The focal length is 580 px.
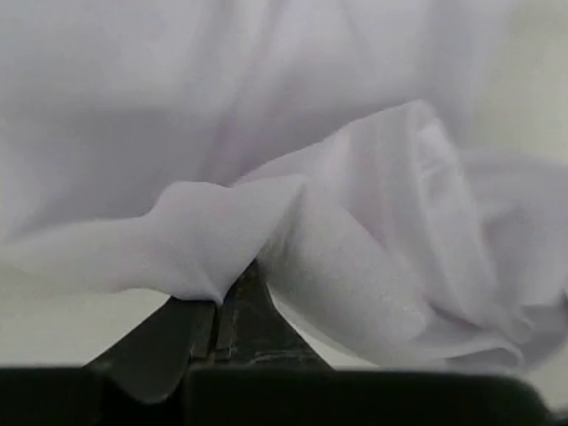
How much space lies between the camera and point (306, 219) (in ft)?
0.453

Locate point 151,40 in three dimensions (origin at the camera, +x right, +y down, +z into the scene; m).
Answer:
(-0.046, -0.060, 0.200)

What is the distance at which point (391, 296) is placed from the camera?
5.68 inches

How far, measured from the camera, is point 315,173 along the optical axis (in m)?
0.170

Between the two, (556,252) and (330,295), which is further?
(556,252)

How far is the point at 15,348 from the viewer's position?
25.5cm

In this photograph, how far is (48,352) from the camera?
0.861ft

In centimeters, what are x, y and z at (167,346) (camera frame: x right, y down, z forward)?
(-1.8, 2.0, 8.8)

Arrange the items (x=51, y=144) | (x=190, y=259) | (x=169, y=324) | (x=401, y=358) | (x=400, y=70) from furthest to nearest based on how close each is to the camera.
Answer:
(x=400, y=70), (x=51, y=144), (x=401, y=358), (x=190, y=259), (x=169, y=324)

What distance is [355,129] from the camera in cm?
16.8

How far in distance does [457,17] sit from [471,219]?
11.2cm

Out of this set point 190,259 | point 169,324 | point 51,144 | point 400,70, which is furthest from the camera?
point 400,70

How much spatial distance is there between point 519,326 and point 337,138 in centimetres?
7.1

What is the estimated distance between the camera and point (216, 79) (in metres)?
0.215

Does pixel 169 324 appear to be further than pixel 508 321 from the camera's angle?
No

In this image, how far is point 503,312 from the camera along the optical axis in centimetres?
15.7

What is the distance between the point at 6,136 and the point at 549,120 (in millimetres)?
238

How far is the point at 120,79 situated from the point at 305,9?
0.235 feet

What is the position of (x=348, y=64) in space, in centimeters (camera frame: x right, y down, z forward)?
(2.5, -5.8, 22.9)

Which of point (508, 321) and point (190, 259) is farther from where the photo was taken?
point (508, 321)

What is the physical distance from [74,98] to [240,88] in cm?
6.1

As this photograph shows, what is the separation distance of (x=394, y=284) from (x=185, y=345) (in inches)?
2.80

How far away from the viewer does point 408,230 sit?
156mm
